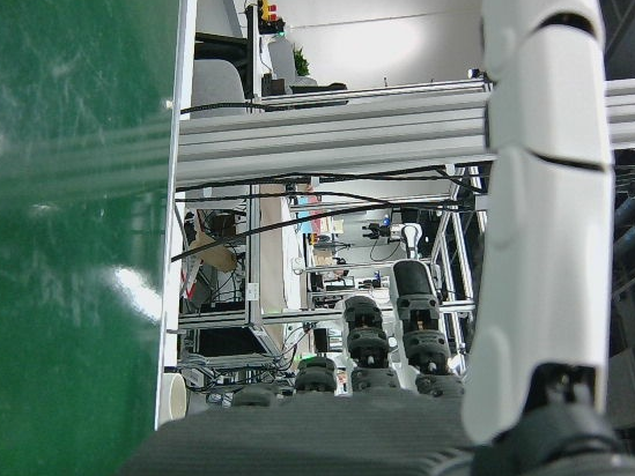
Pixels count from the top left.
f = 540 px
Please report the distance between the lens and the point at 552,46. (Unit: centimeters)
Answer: The camera is 7.9 centimeters from the point at 552,46.
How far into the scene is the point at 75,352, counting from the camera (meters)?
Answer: 0.210 meters from the camera.
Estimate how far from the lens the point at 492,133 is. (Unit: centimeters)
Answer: It's 8.3 centimeters away.
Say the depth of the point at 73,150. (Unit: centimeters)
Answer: Around 22.1 centimeters.
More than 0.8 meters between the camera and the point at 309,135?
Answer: no
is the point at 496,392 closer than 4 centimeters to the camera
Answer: no
